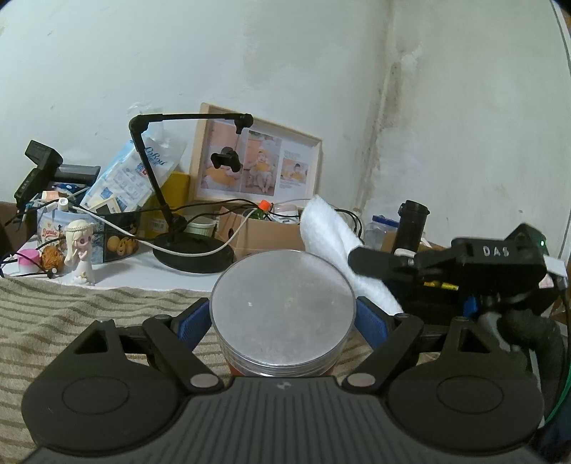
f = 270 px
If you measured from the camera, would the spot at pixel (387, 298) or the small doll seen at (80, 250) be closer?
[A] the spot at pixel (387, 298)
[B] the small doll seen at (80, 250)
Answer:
[A] the spot at pixel (387, 298)
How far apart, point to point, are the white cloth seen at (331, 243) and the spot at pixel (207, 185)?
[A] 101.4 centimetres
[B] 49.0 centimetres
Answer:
[B] 49.0 centimetres
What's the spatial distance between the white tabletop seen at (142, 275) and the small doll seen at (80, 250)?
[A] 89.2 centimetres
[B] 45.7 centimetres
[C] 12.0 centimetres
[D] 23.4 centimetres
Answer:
[C] 12.0 centimetres
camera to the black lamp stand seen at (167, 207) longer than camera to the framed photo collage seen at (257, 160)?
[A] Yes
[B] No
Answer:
[B] No
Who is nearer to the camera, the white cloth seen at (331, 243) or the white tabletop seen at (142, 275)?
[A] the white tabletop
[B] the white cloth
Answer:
[B] the white cloth
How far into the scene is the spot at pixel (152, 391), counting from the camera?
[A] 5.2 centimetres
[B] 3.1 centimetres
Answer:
[A] 5.2 centimetres
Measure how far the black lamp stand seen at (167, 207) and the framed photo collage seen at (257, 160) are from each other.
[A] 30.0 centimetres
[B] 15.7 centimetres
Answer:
[A] 30.0 centimetres
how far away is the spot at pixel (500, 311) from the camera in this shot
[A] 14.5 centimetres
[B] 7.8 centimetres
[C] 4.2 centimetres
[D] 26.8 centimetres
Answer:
[A] 14.5 centimetres
